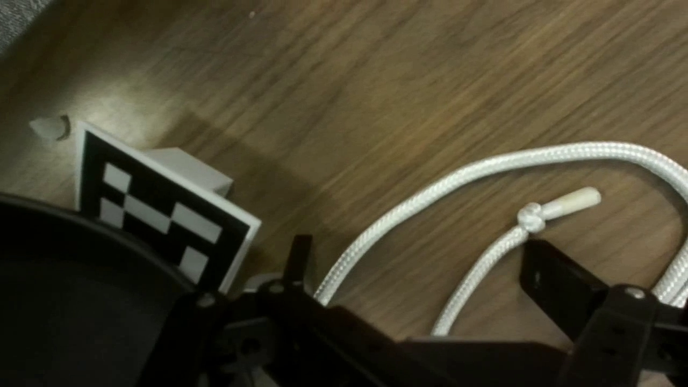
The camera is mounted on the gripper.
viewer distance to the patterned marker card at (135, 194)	14 centimetres
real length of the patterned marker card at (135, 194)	7 centimetres
